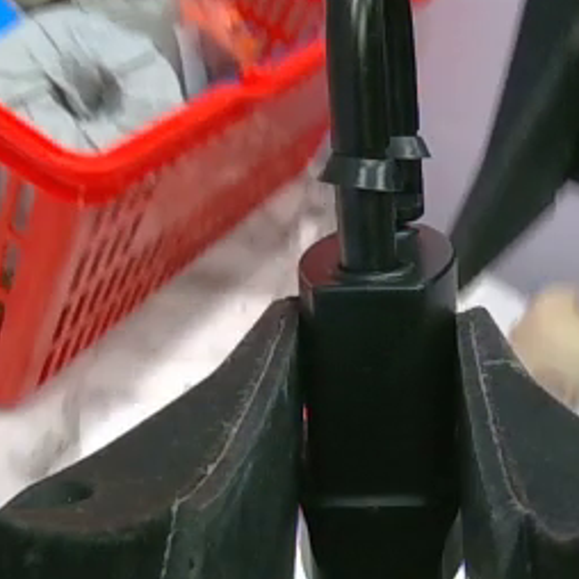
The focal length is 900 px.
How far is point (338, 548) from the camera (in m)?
0.13
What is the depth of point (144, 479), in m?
0.08
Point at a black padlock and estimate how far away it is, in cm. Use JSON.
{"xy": [379, 283], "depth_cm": 12.7}
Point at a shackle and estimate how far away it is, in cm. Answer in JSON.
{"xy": [374, 169], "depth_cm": 12.8}
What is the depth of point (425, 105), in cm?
86.5
